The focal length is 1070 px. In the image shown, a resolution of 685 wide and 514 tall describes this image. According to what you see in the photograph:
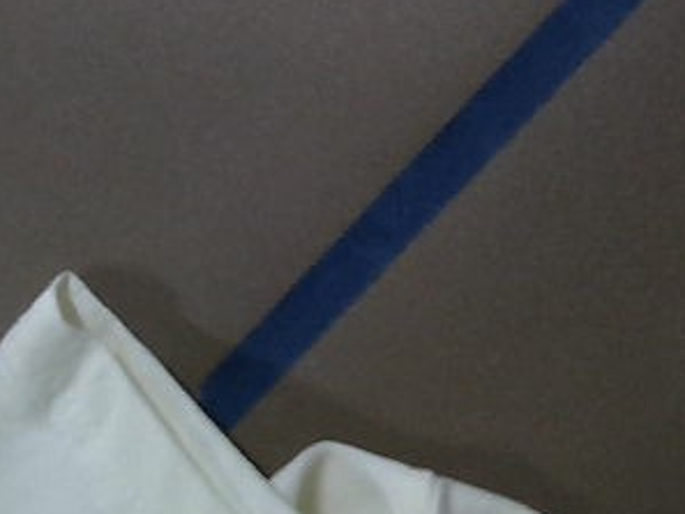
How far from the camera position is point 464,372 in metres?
0.188

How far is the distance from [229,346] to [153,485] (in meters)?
0.029

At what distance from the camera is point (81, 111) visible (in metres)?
0.205

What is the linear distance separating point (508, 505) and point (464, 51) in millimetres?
77

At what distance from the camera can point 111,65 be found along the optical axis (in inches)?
8.02

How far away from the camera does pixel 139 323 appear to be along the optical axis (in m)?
0.203

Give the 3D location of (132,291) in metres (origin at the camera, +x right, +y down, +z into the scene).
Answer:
(-0.040, 0.007, 0.203)

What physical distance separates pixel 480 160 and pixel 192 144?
0.054 m

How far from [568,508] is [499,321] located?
0.108 feet

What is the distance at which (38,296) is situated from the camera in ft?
0.684

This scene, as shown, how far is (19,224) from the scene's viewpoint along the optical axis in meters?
0.209

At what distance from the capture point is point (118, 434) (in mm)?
200

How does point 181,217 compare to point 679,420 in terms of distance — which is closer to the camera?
point 679,420

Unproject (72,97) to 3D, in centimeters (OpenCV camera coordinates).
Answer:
(-5.3, -3.1, 20.6)

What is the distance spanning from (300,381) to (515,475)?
0.041m

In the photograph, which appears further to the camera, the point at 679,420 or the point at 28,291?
the point at 28,291

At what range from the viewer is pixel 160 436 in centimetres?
19.6

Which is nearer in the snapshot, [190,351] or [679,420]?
[679,420]

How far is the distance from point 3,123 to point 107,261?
0.036m

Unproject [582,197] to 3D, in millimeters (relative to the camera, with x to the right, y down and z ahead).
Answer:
(40, -10, 183)

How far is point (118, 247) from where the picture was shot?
20.4 cm
